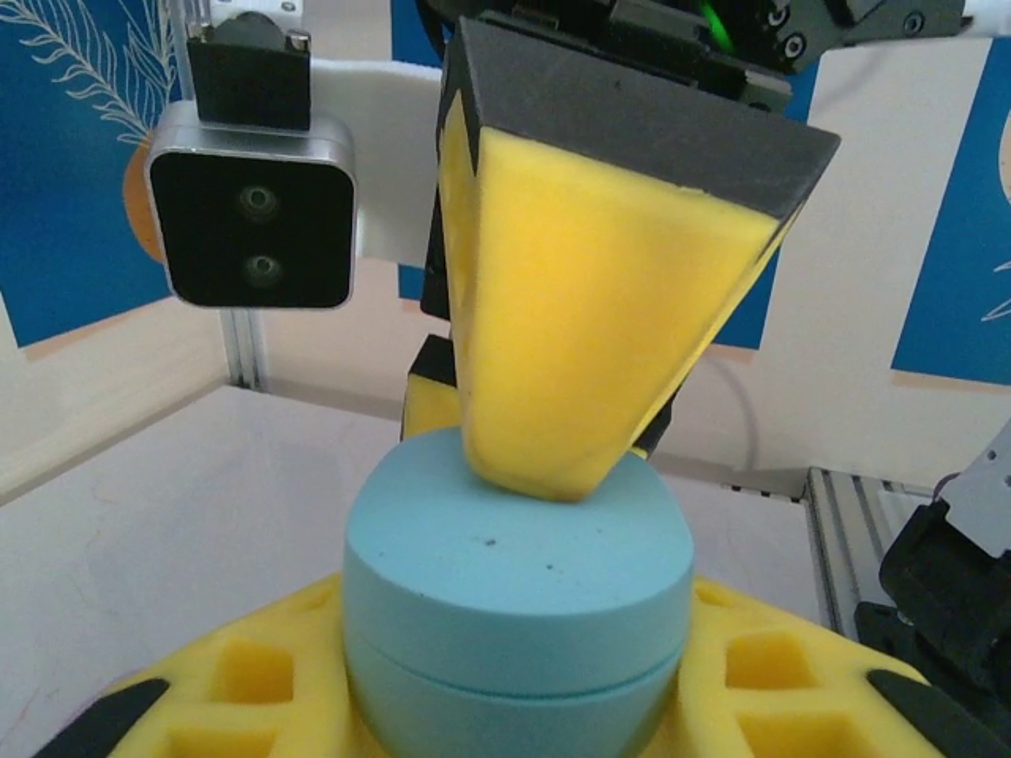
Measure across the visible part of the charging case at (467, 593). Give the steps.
Actual size ≈ 3.7 cm
Edges: (342, 593), (691, 593)
Size in the image = 691 − 342 = 349 px
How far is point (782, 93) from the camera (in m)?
0.12
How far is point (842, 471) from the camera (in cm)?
66.6
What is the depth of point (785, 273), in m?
0.61
